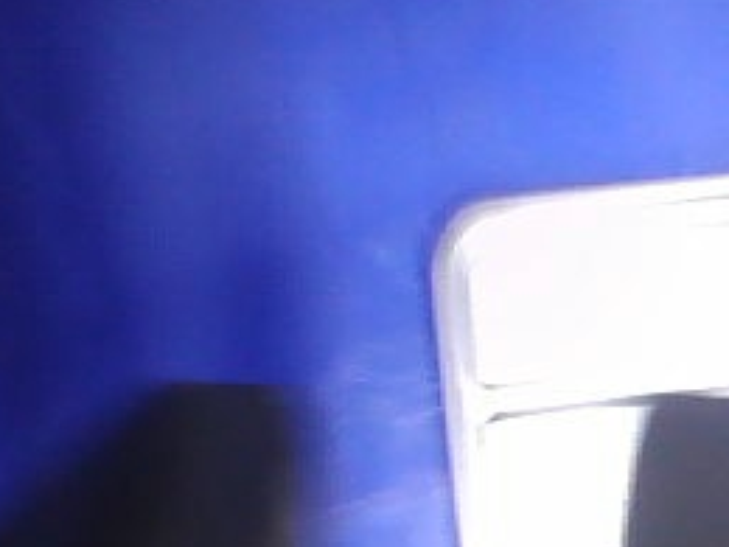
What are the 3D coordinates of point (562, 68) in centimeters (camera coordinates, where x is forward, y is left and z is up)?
(37.2, -5.4, 5.6)

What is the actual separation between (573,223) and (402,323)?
51 mm

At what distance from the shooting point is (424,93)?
0.385 meters

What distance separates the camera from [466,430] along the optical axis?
33.0 centimetres

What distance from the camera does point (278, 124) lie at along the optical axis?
14.69 inches

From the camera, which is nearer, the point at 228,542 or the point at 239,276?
the point at 228,542

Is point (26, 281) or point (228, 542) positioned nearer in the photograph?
point (228, 542)

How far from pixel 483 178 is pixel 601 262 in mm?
39

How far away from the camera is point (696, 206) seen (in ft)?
1.078

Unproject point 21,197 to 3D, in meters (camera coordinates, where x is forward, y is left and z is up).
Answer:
(0.363, 0.089, 0.020)

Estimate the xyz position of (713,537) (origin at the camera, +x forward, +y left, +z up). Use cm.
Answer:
(8.8, -2.2, -1.7)

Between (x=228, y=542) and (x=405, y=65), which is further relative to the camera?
(x=405, y=65)

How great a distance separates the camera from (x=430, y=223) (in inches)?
14.03

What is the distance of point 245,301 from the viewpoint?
329 mm

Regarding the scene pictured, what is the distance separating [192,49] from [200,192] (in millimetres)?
44

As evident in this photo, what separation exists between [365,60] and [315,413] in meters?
0.120

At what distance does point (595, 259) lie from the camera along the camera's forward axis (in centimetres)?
34.8

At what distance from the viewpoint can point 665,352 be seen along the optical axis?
0.348 meters

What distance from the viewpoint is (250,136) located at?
0.370m

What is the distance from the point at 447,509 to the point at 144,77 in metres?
0.143

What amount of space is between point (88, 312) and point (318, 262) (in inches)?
2.20
